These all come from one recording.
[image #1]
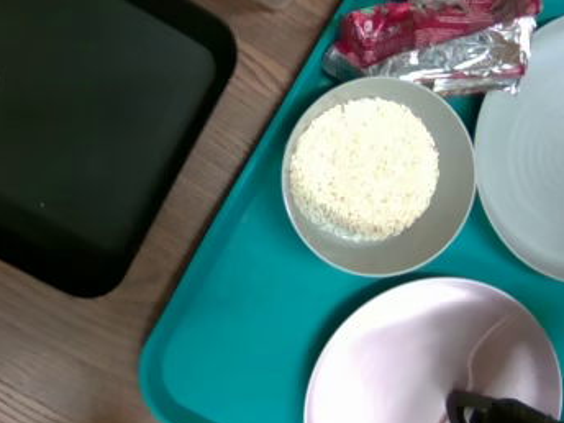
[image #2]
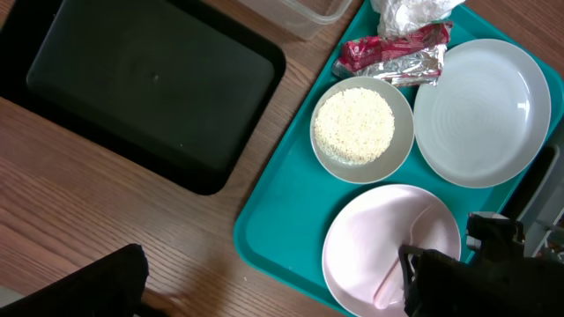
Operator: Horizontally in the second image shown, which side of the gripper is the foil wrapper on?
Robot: right
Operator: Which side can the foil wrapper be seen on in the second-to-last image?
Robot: right
